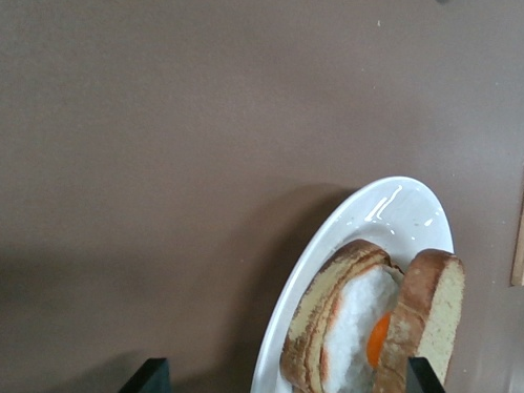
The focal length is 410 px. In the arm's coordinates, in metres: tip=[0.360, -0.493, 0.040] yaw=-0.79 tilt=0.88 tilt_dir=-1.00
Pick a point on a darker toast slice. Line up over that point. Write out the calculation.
Darker toast slice: pixel (316, 326)
Going straight down, the gripper lands at: (266, 355)
Offset right in the picture: about 0.050 m
Offset up in the picture: about -0.014 m (measured parallel to the ground, though from here the point appears above the landing spot)
Picture right, in the arm's axes = (cos(yaw), sin(yaw)) = (cos(-0.79), sin(-0.79)) = (0.704, -0.710)
Picture up, in the arm's axes = (-sin(yaw), cos(yaw)) = (0.710, 0.704)
Move = offset right * picture right + offset up * picture up = 0.050 * (0.704, -0.710) + (-0.014) * (0.710, 0.704) = (0.025, -0.045) m
Goal = tip + move = (0.360, -0.493) + (0.025, -0.045) = (0.385, -0.538) m
Length of the move = sqrt(0.025^2 + (-0.045)^2) = 0.051 m
Already lined up (within 0.02 m)? 0.051 >= 0.02, so no
